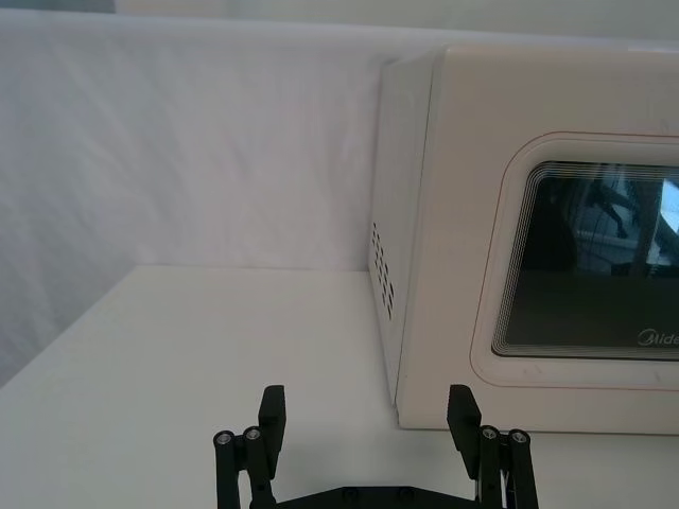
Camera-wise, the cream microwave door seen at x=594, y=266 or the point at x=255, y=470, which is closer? The point at x=255, y=470.
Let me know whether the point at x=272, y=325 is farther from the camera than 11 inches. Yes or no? Yes.
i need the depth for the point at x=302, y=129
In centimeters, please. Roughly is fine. 49 centimeters.
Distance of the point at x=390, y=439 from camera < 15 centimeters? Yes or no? No.
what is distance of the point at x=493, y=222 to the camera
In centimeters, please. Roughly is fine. 23 centimeters.
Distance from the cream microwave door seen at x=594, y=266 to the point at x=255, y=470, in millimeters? 217 millimeters.
